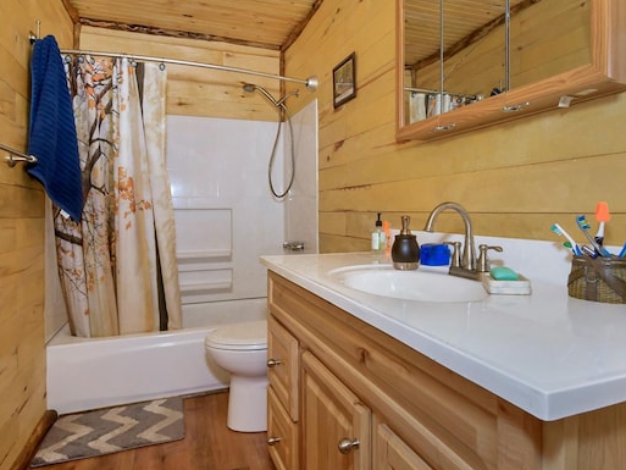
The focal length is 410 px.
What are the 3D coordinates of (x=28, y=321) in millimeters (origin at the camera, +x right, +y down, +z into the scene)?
(-1203, 367, 1808)

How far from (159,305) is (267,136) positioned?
1445 mm

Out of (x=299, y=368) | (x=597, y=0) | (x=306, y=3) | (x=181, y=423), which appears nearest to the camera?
(x=597, y=0)

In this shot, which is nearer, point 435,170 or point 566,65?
point 566,65

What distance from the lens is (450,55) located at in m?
1.28

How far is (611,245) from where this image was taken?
2.71 feet

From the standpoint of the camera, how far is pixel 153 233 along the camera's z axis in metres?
2.44

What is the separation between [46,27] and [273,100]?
1353 millimetres

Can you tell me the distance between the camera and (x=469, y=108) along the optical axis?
1152mm

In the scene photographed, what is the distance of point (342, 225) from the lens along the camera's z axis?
211 centimetres

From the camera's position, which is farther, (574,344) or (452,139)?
(452,139)

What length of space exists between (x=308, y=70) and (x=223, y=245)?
1.35 meters

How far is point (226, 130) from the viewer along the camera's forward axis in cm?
302

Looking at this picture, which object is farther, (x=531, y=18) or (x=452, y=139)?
(x=452, y=139)

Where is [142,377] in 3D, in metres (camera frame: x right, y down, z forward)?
(-0.88, 0.74, 2.18)

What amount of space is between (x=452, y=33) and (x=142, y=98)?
1859 mm

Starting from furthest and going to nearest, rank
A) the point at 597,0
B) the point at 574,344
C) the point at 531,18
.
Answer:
the point at 531,18 > the point at 597,0 > the point at 574,344

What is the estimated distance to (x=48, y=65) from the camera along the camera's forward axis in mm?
1806

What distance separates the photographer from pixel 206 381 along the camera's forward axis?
2309 mm

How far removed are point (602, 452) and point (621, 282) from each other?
39 centimetres

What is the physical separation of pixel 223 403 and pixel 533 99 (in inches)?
79.2

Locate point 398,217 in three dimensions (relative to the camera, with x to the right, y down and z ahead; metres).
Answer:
(0.34, -0.07, 1.61)

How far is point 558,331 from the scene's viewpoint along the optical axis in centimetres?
57
